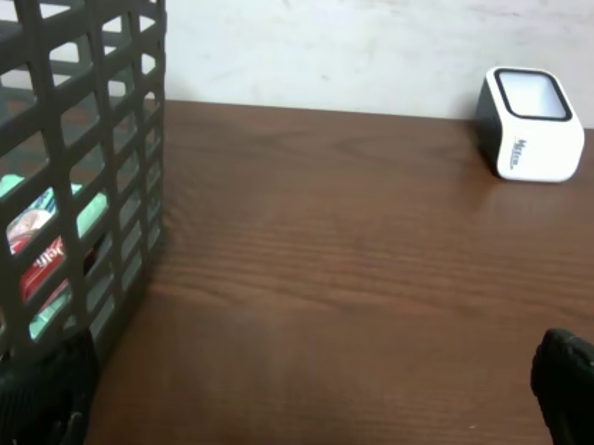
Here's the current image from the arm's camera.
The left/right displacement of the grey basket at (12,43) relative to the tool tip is 8.6 cm to the left.
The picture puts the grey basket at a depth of 13.3 cm.
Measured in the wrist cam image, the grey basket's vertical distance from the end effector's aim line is 5.2 cm up.
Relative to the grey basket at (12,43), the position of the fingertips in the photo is lower.
